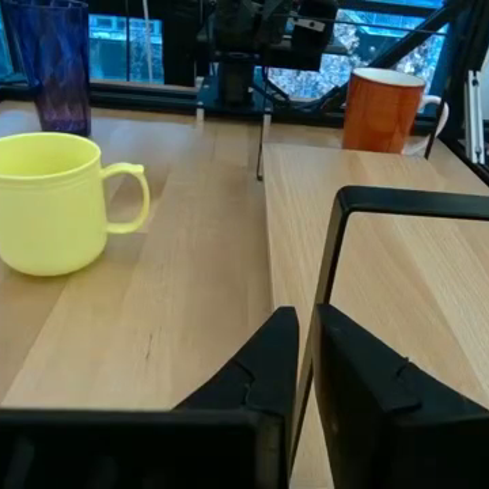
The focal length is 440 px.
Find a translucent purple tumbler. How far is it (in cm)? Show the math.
Pixel: (49, 21)
Opposite edges: (23, 68), (88, 67)
Size in the image = sqrt((88 - 23)^2 + (68 - 67)^2) = 65 px
True size ≈ 7.7 cm
Depth = focal length * true size / size in the image = 440 * 7.7 / 65 = 52.1 cm
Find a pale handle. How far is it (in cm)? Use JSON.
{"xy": [118, 228], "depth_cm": 39.1}
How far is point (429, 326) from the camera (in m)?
0.287
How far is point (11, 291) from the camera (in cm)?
32.8
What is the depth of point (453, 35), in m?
0.718
